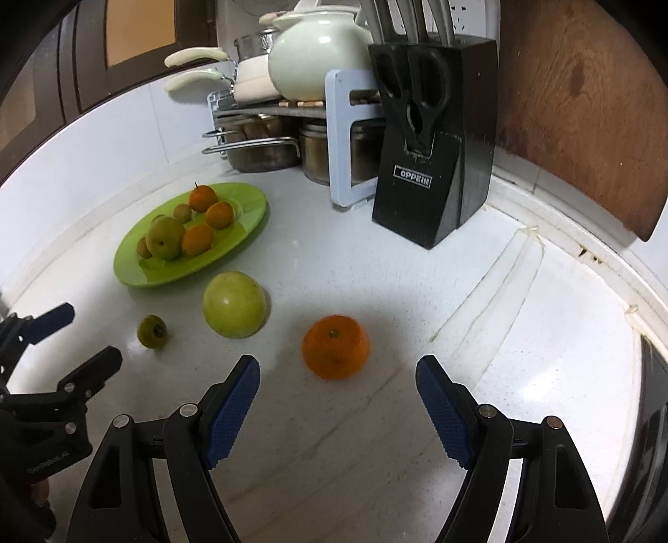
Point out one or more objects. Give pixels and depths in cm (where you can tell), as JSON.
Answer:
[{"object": "small green tomato", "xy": [152, 331], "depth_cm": 16.6}, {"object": "lime green plate", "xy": [250, 208], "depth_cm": 29.8}, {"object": "orange", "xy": [336, 352], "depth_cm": 14.5}, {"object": "large green apple", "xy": [234, 310], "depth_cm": 16.5}, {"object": "black knife block", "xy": [434, 154], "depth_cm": 19.7}, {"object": "brown cutting board", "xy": [585, 105]}]

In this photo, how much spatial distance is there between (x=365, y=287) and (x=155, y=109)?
0.562 meters

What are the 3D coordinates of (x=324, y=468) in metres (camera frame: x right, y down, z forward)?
(-0.008, 0.106, 0.124)

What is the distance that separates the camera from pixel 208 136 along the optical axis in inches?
13.69

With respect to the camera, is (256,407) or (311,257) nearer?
(256,407)

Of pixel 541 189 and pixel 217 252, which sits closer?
pixel 217 252

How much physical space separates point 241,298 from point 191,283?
0.105m

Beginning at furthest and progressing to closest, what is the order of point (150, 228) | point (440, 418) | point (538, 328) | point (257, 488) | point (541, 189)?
point (541, 189), point (150, 228), point (538, 328), point (257, 488), point (440, 418)

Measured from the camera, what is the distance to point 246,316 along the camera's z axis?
0.169 m

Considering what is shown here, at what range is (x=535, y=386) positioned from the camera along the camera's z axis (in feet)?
0.475

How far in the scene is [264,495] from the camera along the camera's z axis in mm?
110

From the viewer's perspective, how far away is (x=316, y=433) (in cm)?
14.0

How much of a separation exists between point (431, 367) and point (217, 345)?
0.159m

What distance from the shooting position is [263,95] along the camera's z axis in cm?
32.2

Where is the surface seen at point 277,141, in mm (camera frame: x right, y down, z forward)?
(-95, -229, 352)

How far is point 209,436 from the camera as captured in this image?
0.061 meters

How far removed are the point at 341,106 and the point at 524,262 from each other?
0.260 m

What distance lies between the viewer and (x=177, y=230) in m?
0.234
